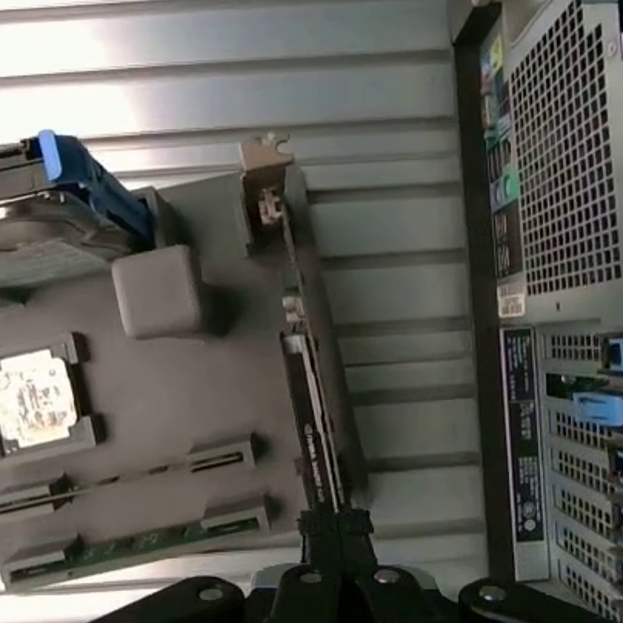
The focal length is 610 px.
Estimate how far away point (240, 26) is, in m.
0.353
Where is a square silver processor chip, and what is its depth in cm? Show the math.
Position in the image: (34, 405)
Edges: (22, 354), (44, 443)
Size in pixels = √((44 − 22)² + (443 − 354)²) = 92 px
Actual size ≈ 5.1 cm
Distance = focal length × actual size ÷ size in pixels = 610 × 5.1 ÷ 92 = 33.8 cm
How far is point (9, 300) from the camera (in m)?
0.330
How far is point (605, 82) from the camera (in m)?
0.217
